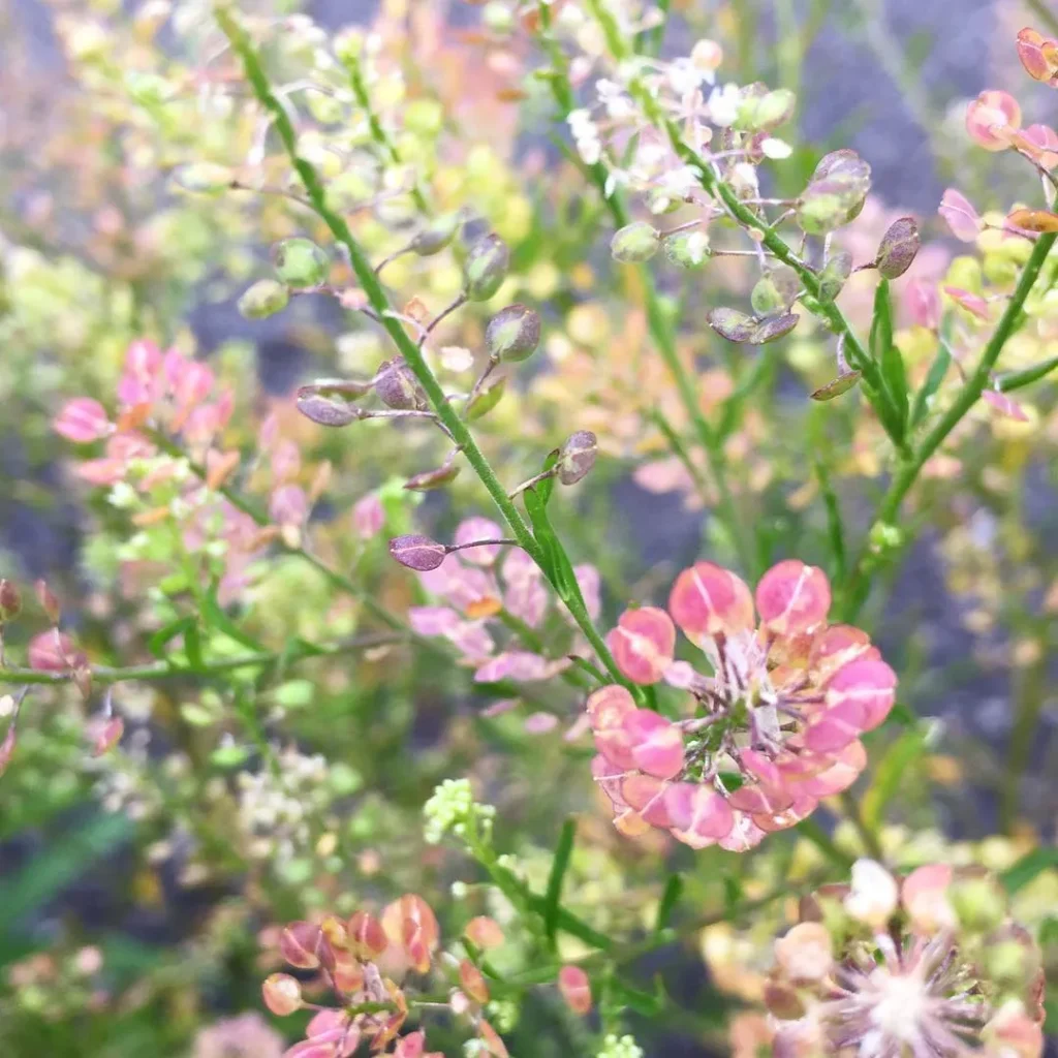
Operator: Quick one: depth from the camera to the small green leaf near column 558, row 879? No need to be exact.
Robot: 8 cm
